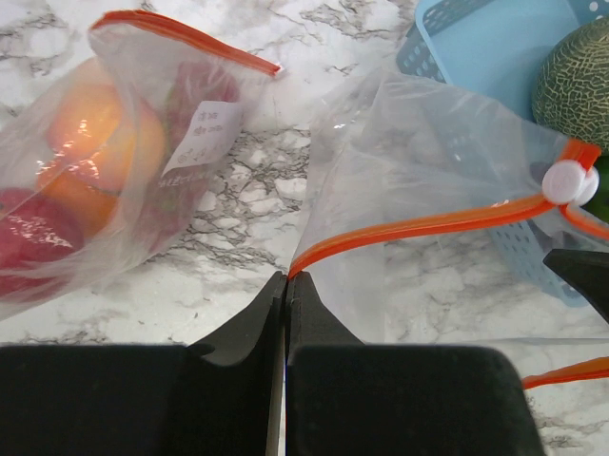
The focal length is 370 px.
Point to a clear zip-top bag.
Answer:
[428,142]

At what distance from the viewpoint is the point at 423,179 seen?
1.253 ft

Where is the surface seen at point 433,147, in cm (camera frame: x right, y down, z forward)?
(12.7, -8.7, 37.8)

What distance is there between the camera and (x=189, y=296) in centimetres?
37.8

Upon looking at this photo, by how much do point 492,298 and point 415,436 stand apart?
426 mm

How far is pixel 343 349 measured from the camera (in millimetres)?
34

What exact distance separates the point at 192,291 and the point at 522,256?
1.071 feet

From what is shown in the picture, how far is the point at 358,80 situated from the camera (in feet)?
1.23

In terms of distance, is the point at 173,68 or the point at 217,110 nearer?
the point at 173,68

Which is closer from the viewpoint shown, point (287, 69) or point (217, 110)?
point (217, 110)

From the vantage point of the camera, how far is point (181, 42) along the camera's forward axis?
0.18 m

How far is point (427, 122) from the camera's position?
0.37m

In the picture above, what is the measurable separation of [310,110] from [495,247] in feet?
0.80

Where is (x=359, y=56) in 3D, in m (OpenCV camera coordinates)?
(0.052, -0.178, 0.374)

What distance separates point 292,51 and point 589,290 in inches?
12.54

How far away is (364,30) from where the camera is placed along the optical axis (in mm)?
373

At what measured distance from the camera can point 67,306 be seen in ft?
1.21

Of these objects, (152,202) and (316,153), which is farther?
(316,153)
